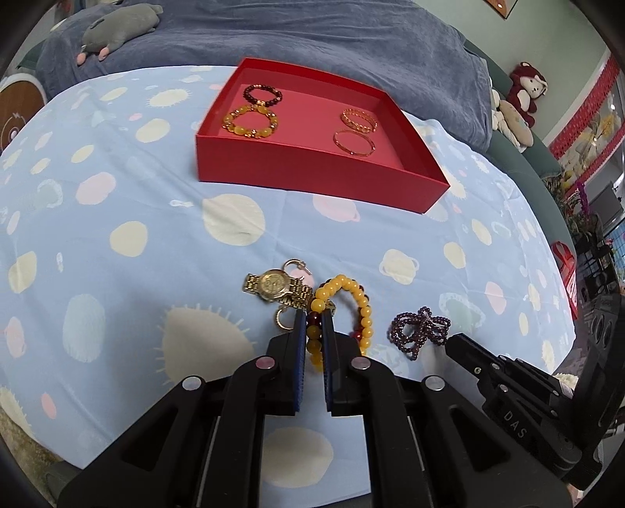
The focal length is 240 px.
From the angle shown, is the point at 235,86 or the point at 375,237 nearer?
the point at 375,237

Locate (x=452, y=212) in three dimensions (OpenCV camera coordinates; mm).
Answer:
(186, -55, 280)

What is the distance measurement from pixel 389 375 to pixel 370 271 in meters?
0.127

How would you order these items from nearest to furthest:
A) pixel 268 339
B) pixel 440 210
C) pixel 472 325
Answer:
pixel 268 339, pixel 472 325, pixel 440 210

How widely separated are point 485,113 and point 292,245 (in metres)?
1.477

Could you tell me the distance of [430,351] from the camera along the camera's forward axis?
6.73 inches

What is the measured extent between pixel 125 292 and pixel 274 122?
0.237 meters

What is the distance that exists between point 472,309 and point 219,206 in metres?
0.261

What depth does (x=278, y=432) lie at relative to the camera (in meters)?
0.114

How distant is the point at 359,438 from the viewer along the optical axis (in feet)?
0.403

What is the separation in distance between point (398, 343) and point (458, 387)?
8.1 centimetres

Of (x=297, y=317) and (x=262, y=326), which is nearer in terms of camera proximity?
(x=297, y=317)

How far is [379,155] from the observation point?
29.1cm

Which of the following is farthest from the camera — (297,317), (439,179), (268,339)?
(439,179)

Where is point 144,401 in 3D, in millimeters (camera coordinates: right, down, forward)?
(-102, 89, 98)

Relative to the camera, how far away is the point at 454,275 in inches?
8.77

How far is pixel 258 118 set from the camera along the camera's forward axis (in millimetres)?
258

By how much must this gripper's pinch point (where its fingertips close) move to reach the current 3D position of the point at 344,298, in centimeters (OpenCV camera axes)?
(2.3, -0.2, 4.3)

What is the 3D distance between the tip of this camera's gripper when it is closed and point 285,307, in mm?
33

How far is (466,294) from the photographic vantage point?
215mm

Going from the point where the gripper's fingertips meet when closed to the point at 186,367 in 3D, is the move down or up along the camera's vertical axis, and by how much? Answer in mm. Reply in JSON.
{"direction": "down", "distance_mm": 33}

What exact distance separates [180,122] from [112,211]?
14.1 centimetres

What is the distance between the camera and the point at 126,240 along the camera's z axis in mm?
142

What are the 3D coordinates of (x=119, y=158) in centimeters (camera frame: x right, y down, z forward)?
(-19.8, -9.7, 17.2)

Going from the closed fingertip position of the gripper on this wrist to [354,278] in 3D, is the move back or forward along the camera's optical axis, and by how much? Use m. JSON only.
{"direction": "forward", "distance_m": 0.054}

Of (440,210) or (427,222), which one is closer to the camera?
(427,222)

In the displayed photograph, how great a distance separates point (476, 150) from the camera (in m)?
0.505
